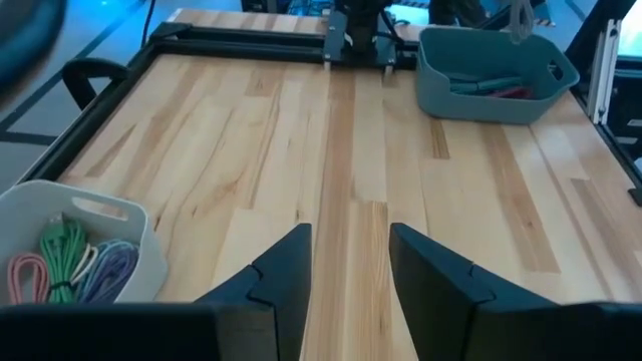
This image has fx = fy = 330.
the white bin at (36, 200) forward distance from tips along the gripper's pointing direction:
17.9 cm
the white bin at (36, 200) lateral position vs fingertips:
left 27.8 cm
